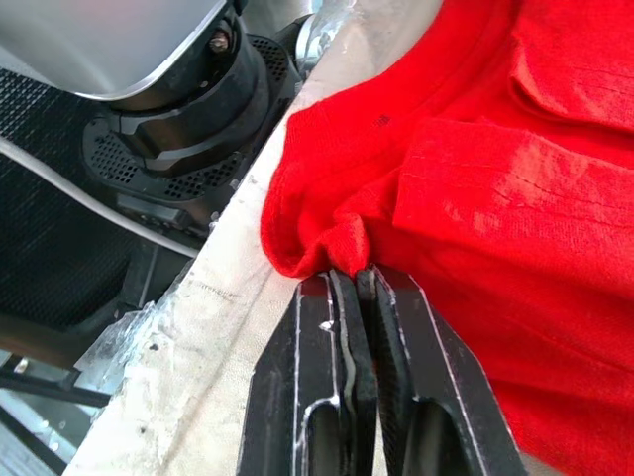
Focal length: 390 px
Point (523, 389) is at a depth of 88 mm.
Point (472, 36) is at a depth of 140 mm.
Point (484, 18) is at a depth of 144 mm.
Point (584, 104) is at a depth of 109 mm.
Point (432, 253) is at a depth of 91 mm.
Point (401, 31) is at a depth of 169 mm.
